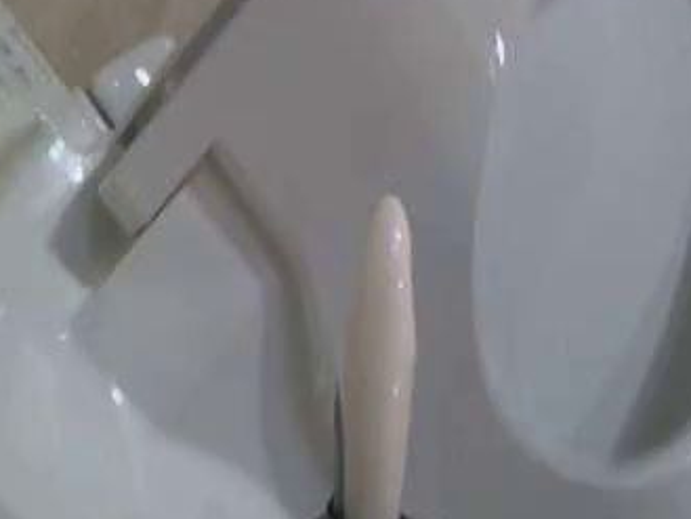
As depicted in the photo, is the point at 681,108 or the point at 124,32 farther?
the point at 124,32

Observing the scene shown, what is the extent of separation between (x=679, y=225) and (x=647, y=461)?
0.139 meters

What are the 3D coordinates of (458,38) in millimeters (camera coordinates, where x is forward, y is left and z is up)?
(306, -49, 72)

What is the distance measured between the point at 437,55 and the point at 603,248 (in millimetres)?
185

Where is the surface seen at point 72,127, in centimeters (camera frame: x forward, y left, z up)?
(36.0, 14.3, 5.1)

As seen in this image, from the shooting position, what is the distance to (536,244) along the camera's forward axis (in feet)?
1.320

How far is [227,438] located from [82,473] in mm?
72

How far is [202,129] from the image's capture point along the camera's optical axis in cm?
29.6

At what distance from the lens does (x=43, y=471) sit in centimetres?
25.9

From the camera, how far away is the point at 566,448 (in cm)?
36.8

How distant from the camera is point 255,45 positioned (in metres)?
0.290

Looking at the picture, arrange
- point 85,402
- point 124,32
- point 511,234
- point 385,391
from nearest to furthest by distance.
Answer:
point 385,391 < point 85,402 < point 511,234 < point 124,32

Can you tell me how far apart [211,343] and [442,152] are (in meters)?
0.123

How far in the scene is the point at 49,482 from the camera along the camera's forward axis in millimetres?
259

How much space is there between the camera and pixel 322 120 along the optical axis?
29.9cm

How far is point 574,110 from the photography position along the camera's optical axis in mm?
422

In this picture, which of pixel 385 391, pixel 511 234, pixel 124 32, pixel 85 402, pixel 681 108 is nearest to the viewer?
pixel 385 391

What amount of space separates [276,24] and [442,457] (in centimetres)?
17.3

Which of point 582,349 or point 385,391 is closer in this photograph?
point 385,391

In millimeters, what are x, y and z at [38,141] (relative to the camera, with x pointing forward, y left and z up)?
(327, 146, 41)

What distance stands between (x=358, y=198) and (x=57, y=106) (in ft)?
0.561

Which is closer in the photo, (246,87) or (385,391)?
(385,391)

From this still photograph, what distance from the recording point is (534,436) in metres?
0.356
